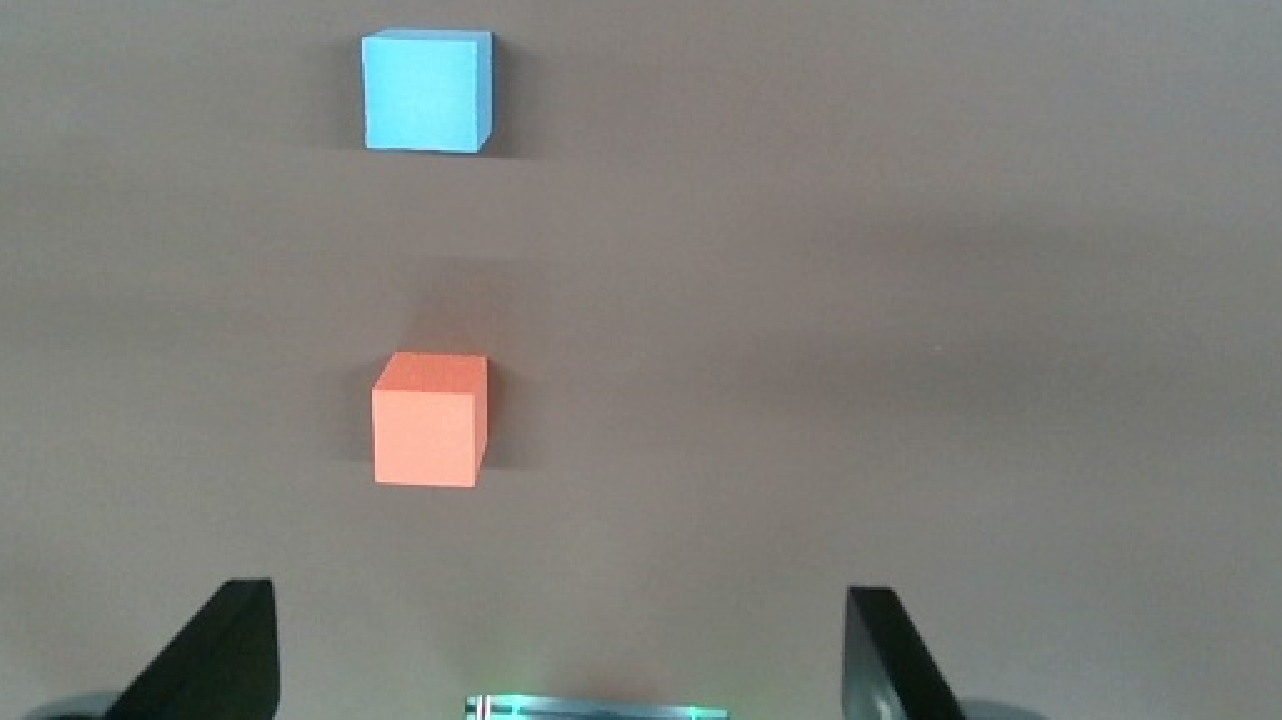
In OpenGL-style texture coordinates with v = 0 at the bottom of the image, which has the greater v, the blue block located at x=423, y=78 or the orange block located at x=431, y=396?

The blue block

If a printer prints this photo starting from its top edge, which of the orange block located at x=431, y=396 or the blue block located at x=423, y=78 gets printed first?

The blue block

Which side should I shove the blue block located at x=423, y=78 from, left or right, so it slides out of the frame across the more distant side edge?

Left

